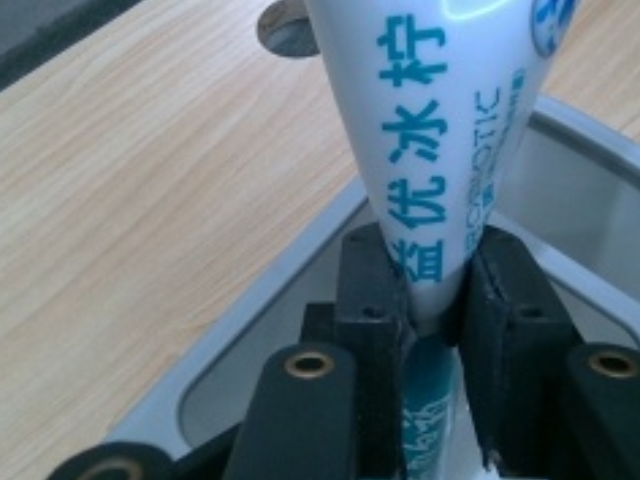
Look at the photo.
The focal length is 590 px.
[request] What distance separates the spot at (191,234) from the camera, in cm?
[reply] Depth: 26.7 cm.
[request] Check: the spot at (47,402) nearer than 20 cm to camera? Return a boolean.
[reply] False
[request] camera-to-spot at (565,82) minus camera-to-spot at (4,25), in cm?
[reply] Approximately -97.6 cm.
